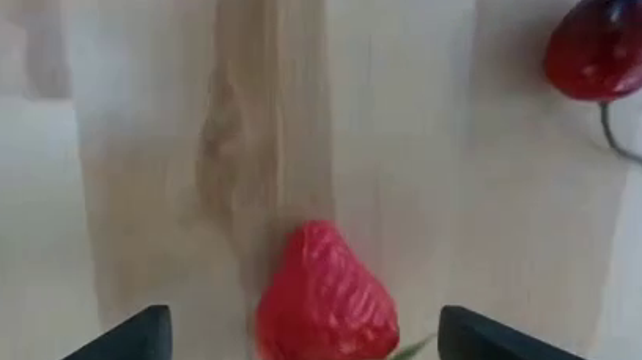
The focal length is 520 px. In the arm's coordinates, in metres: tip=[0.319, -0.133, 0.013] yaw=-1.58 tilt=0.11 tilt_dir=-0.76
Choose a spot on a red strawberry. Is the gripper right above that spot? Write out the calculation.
Red strawberry: pixel (328, 329)
Where the gripper would land: (321, 328)
Gap right in the image ≈ 0.000 m
Gap up in the image ≈ 0.003 m
Image right, in the arm's axes = (cos(yaw), sin(yaw)) = (cos(-1.58), sin(-1.58)) = (-0.009, -1.000)
Image up, in the arm's axes = (-sin(yaw), cos(yaw)) = (1.000, -0.009)
Move = gap right × image right + gap up × image up = 0.000 × (-0.009, -1.000) + 0.003 × (1.000, -0.009) = (0.003, 0.000) m
New position = tip + move = (0.319, -0.133) + (0.003, 0.000) = (0.322, -0.133) m
Distance to move = √(0.003² + 0.000²) = 0.003 m
Lined up (within 0.02 m)? 0.003 < 0.02, so yes
